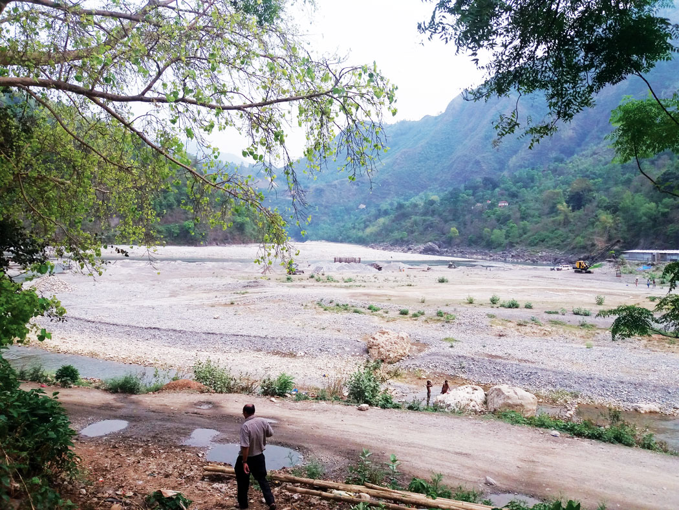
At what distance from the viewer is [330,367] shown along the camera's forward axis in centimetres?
1592

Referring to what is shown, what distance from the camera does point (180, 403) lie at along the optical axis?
9750mm

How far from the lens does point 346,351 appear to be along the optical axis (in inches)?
705

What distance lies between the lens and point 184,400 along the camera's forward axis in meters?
10.0

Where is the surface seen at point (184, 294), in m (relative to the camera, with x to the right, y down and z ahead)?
(-12.36, 3.17, 32.09)

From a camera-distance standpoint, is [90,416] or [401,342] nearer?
[90,416]

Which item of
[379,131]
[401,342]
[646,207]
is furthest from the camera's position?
[646,207]

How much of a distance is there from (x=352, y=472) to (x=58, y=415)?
13.5 ft

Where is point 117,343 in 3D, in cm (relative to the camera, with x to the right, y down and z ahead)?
(-1025, 407, 1855)

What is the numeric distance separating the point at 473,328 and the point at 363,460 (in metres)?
17.5

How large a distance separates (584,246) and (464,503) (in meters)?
81.4

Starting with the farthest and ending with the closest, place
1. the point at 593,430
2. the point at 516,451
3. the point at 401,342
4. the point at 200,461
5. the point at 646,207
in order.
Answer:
the point at 646,207 → the point at 401,342 → the point at 593,430 → the point at 516,451 → the point at 200,461

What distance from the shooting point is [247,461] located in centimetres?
500

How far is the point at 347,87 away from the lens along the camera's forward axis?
505 centimetres

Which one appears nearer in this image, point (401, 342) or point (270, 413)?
point (270, 413)

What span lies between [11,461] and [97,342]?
56.7 ft

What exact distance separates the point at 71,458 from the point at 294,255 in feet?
11.3

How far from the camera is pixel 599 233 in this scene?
72500 millimetres

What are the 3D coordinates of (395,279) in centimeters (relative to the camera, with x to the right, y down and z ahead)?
(633, 282, 4553)

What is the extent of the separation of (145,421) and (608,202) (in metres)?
90.7

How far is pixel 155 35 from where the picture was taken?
5.04 m

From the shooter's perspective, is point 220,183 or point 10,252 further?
point 10,252

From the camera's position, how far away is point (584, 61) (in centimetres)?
531
